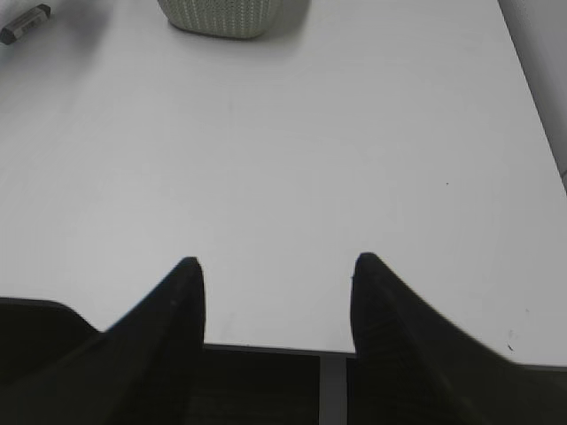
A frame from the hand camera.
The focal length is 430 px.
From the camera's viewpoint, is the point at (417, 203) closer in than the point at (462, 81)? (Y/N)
Y

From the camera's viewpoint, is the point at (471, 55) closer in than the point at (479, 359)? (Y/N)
N

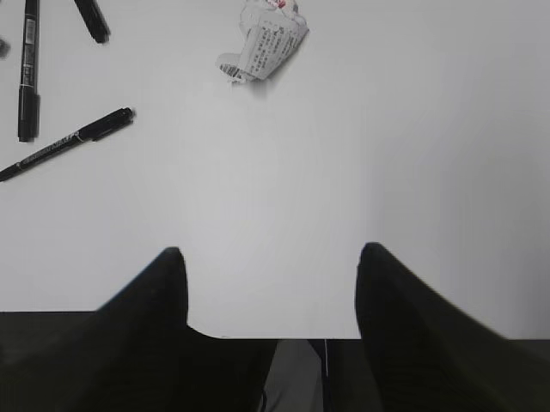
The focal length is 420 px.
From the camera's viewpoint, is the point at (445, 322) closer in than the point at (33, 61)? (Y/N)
Y

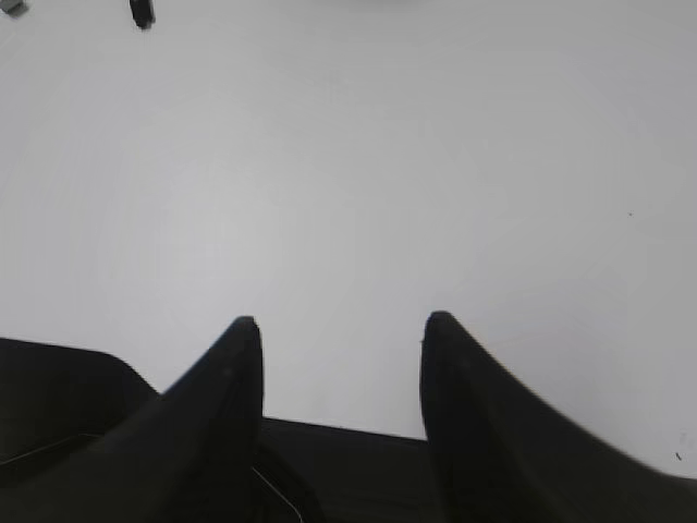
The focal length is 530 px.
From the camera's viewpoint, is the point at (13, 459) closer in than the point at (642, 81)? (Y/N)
Y

